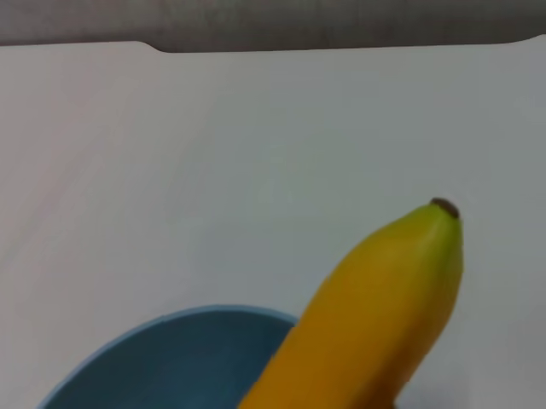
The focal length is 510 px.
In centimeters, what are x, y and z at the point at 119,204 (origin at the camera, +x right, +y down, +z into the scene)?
(-11.7, -0.1, 38.1)

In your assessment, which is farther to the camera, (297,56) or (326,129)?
(297,56)

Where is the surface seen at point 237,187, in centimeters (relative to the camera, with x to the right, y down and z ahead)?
(-2.9, -1.3, 36.7)

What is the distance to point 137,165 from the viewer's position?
408 millimetres

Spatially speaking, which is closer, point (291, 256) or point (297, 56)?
point (291, 256)

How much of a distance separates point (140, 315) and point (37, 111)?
0.944 ft

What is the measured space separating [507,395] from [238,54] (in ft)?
1.228

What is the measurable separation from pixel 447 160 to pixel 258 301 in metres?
0.155

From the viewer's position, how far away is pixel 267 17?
1.617 ft

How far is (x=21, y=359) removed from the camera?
0.305 metres

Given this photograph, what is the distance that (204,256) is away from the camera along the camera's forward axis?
32.9cm

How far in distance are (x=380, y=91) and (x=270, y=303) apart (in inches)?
7.97

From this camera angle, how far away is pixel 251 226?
0.338 meters

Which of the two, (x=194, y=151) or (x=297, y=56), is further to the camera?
(x=297, y=56)

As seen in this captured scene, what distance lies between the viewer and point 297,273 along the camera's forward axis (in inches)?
11.98

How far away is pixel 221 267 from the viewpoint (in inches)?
12.59

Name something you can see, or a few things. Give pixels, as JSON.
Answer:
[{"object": "banana", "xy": [375, 325]}]

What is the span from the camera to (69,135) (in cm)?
45.7
